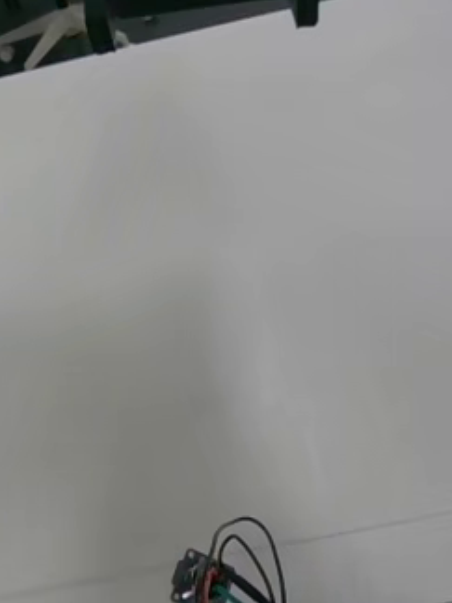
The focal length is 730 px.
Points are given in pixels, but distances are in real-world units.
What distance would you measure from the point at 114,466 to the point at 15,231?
15.32 inches

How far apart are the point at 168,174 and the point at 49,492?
1.456 feet

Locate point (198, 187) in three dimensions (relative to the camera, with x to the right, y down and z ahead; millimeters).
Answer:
(-31, -126, 834)

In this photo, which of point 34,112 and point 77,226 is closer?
point 77,226

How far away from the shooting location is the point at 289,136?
0.878 meters

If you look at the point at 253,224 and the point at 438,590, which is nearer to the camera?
the point at 438,590

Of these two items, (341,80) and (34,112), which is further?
(34,112)

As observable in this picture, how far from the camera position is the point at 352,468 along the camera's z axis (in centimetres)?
50.1

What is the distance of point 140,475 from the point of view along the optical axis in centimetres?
53.4

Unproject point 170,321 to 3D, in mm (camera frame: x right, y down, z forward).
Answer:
(-50, 19, 664)

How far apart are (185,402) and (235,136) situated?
0.428 meters

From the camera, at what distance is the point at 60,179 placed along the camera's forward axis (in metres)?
0.914

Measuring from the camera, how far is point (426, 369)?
0.557 metres

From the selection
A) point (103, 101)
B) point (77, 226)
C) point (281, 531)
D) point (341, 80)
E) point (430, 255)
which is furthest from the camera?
point (103, 101)

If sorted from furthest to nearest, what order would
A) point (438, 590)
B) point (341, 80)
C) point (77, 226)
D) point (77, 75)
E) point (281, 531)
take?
point (77, 75) → point (341, 80) → point (77, 226) → point (281, 531) → point (438, 590)

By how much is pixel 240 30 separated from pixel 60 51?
7.667 feet

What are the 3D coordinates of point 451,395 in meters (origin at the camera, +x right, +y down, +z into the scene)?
(0.167, 0.070, 0.532)

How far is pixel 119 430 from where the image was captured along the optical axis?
0.574 meters

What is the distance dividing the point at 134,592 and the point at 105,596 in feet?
0.065

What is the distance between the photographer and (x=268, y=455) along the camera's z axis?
52.5cm

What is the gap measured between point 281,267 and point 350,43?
49.4cm

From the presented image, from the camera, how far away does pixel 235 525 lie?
1.588 ft

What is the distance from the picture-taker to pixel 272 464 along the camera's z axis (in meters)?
0.517
